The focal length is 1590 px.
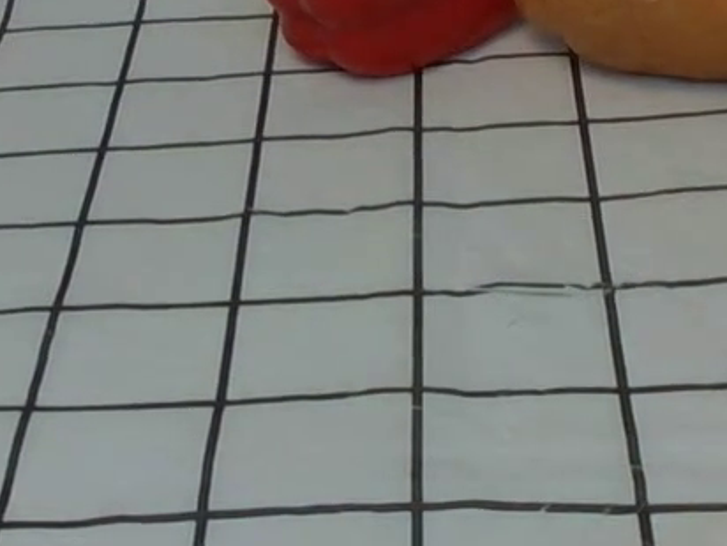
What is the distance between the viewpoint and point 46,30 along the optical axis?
49.4 centimetres

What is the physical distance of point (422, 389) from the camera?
354mm

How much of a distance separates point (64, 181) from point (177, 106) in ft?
0.147

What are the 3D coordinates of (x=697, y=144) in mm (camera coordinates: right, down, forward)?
(86, -33, 421)

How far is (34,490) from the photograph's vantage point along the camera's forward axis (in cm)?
33.6

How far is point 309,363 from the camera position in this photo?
363mm

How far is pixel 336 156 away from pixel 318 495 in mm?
127

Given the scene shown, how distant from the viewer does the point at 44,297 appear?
390 millimetres

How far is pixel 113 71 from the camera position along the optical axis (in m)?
0.472

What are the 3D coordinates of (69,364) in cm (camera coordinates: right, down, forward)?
(-6.9, 2.1, 36.8)

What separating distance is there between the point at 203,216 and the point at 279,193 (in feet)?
0.069

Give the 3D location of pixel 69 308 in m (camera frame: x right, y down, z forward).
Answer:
(-0.072, 0.009, 0.385)

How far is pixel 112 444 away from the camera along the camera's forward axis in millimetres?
346

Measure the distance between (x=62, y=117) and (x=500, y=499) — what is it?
0.637ft

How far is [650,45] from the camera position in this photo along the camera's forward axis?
0.431 meters

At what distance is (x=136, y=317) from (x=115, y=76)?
11.4cm

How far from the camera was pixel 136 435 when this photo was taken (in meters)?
0.347

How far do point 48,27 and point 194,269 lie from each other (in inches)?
5.46
